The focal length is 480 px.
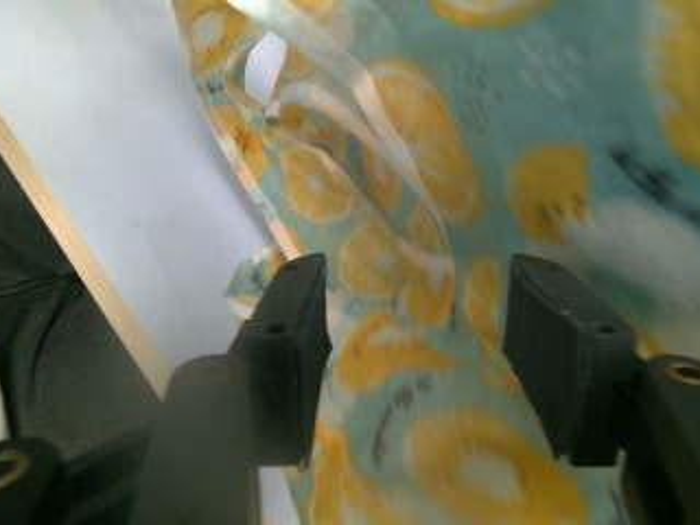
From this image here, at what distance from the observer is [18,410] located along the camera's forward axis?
42.9 cm

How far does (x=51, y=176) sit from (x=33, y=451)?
0.330 meters

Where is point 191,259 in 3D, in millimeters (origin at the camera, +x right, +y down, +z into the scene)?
(-106, -2, 327)

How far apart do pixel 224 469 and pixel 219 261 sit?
11.22 inches

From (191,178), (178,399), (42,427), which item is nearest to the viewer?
(178,399)

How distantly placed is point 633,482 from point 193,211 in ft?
1.001

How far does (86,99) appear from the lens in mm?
329

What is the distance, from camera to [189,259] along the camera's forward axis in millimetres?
327

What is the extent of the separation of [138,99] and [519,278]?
31.4 cm

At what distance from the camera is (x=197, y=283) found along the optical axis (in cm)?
32.7

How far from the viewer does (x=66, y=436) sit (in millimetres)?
434

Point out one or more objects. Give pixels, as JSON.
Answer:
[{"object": "cloth", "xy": [572, 132]}]

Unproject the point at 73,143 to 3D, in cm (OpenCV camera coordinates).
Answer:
(-18.6, -8.1, 33.0)

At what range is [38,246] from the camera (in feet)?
1.523

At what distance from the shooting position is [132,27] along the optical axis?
0.328 m

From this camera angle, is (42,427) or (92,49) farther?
(42,427)

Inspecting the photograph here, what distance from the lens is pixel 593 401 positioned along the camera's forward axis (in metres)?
0.072

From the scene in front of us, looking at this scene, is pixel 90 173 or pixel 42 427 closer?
pixel 90 173
